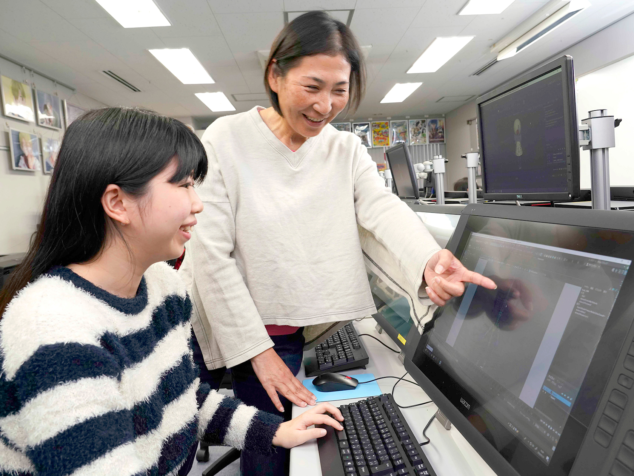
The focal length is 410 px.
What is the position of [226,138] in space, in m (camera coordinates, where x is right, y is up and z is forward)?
(-0.22, 0.24, 0.99)

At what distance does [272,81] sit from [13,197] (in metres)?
4.82

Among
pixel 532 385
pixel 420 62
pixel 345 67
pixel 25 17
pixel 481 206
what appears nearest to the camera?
pixel 532 385

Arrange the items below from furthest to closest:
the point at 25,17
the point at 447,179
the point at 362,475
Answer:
1. the point at 447,179
2. the point at 25,17
3. the point at 362,475

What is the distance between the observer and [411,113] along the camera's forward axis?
876 cm

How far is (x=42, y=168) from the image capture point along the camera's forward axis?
5113 mm

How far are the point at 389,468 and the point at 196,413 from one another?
0.39 m

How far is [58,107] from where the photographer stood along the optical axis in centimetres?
539

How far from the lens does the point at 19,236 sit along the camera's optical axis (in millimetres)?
4660

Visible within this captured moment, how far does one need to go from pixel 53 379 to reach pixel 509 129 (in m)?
1.08

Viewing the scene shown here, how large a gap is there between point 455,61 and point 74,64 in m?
4.65

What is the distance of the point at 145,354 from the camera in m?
0.69

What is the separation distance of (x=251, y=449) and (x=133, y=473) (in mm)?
320

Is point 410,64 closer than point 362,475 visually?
No

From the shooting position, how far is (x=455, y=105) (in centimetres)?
818

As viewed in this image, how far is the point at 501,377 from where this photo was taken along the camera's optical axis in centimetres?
57

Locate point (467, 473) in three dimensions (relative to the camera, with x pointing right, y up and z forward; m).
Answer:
(0.23, -0.36, 0.63)

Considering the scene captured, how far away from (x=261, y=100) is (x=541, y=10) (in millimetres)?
4191

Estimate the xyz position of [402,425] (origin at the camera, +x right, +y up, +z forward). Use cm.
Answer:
(15, -33, 71)

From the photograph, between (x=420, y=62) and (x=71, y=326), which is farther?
(x=420, y=62)

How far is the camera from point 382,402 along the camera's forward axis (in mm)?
811

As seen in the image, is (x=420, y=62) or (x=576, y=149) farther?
(x=420, y=62)

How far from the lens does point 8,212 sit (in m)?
4.47
